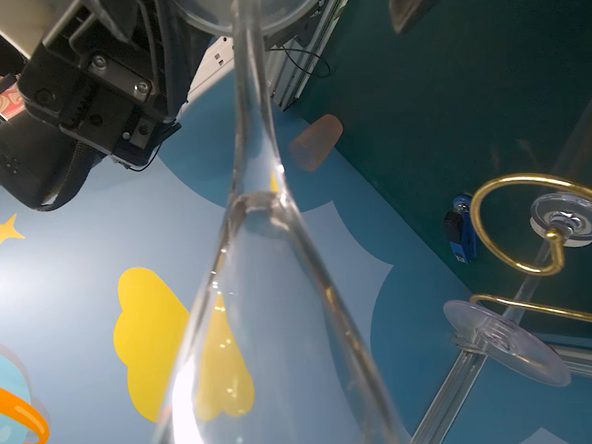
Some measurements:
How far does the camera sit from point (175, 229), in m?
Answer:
0.669
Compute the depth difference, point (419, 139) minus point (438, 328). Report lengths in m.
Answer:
-0.218
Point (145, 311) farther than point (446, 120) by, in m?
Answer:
0.100
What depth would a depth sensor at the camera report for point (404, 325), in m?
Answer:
0.779
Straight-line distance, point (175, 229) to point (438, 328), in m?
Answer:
0.663
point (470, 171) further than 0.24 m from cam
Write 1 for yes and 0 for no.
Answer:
1
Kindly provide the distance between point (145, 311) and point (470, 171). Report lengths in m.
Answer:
0.661
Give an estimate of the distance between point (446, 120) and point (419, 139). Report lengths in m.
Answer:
0.066
